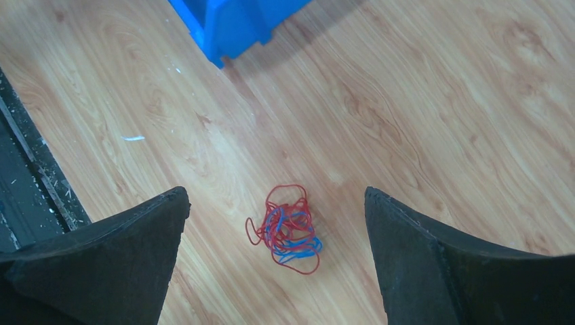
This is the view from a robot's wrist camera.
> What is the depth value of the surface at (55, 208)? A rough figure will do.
approx. 39 cm
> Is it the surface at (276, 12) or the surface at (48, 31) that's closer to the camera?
the surface at (276, 12)
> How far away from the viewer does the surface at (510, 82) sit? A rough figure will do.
approx. 32 cm
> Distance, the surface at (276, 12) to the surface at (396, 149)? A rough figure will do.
approx. 21 cm
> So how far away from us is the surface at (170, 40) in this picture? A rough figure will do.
approx. 38 cm
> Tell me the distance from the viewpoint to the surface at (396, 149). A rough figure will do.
approx. 33 cm
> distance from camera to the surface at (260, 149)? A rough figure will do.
approx. 35 cm
